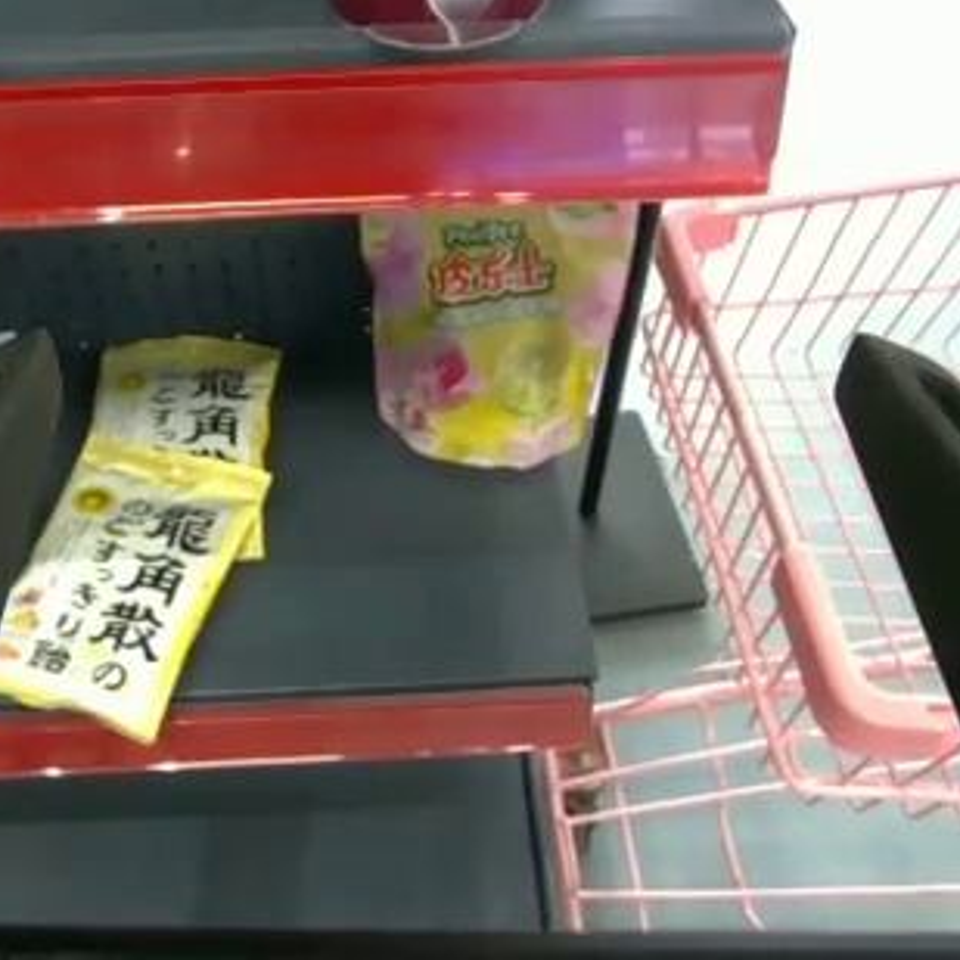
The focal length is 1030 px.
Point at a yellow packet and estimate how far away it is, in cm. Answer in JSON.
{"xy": [116, 585], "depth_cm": 62.2}
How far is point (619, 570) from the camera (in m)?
1.182
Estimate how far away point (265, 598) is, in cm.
64.4
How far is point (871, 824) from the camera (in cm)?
100.5
